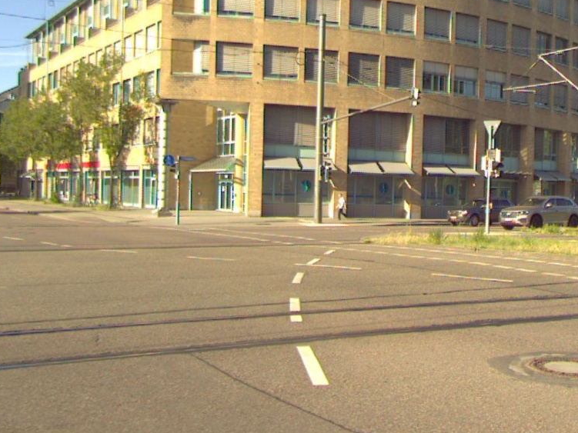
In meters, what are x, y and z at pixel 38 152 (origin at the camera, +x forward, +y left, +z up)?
(79.21, 25.21, 6.30)

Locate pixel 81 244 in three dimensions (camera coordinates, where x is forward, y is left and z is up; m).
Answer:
(18.74, 4.94, -0.63)

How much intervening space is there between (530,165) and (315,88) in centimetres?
2172

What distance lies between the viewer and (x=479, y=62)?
52.6 m

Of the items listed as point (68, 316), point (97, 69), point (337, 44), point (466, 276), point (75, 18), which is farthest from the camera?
point (75, 18)

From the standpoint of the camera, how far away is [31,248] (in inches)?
675

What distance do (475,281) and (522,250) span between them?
6.57 meters

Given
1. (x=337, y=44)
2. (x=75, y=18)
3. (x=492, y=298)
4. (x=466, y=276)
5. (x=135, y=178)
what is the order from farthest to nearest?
(x=75, y=18)
(x=135, y=178)
(x=337, y=44)
(x=466, y=276)
(x=492, y=298)

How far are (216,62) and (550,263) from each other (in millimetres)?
34814

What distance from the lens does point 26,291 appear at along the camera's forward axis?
9906 millimetres

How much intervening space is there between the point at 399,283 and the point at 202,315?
3754mm

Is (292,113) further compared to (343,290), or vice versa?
(292,113)

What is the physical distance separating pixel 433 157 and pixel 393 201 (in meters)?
4.32

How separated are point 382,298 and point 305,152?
3846 centimetres

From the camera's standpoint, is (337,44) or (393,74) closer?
(337,44)

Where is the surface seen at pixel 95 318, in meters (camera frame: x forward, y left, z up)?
(8.46, 2.07, -1.05)

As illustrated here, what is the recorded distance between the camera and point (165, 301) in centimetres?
944

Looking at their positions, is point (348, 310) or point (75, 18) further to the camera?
point (75, 18)

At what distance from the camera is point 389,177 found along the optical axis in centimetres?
5059

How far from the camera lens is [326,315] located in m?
8.58

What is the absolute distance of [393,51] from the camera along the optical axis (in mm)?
49625

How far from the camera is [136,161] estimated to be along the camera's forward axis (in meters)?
61.6

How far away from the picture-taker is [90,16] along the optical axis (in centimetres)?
7555
